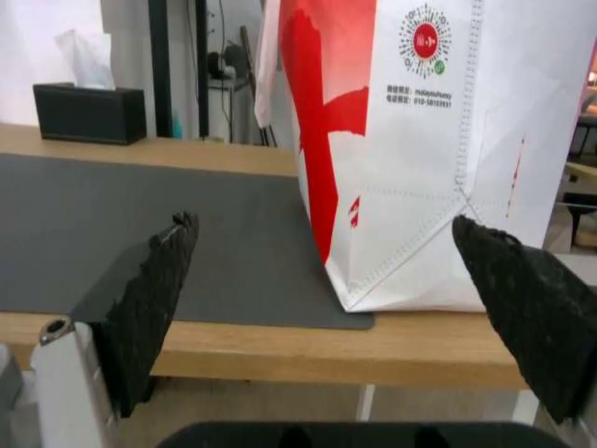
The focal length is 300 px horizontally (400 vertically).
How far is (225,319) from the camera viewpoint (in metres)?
0.307

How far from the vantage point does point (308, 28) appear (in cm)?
27.8

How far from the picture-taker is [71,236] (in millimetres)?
403

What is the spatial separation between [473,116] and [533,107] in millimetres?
57

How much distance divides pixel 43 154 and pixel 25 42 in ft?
1.052

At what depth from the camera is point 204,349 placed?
277mm

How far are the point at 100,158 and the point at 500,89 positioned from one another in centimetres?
72.1

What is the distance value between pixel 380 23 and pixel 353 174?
0.098m

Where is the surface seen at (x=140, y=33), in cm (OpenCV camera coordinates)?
(-50.7, -45.4, 95.7)

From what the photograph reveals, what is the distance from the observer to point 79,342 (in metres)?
0.072

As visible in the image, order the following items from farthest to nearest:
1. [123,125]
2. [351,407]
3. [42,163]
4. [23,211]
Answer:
[351,407] → [123,125] → [42,163] → [23,211]

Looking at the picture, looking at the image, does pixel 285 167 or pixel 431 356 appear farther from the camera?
pixel 285 167

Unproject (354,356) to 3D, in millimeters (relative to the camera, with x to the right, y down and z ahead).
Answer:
(50, 91, 279)

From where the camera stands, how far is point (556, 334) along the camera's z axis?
0.272 feet

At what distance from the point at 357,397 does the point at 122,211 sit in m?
1.076

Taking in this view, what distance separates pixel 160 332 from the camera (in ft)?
0.324

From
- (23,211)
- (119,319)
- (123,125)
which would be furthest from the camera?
(123,125)

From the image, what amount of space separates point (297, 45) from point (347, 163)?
3.85 inches

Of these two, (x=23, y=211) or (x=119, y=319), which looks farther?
(x=23, y=211)

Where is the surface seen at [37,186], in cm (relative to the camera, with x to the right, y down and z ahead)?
(-44.5, -4.8, 51.1)

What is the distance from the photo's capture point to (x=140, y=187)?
0.552 m

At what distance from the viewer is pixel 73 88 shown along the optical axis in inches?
28.15

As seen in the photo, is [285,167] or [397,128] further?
[285,167]
